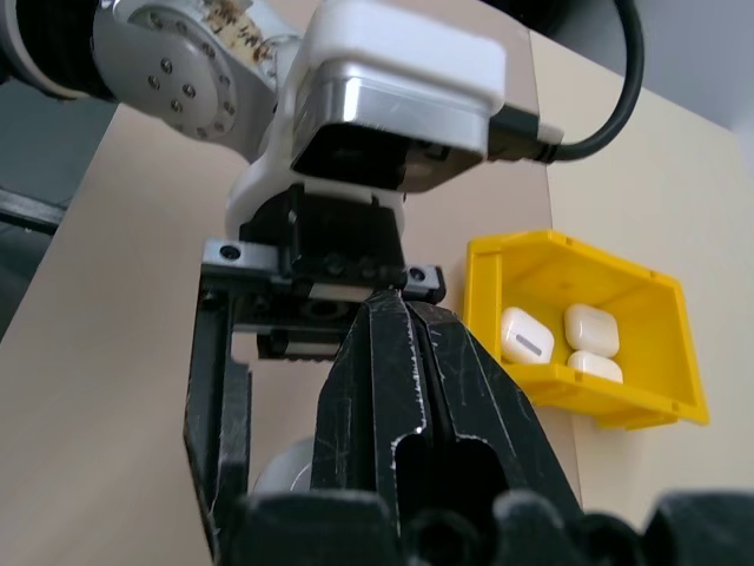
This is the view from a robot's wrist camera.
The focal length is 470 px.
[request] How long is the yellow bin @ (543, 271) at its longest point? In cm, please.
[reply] 19
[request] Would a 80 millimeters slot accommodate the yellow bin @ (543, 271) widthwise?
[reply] no
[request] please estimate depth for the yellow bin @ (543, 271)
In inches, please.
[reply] 15
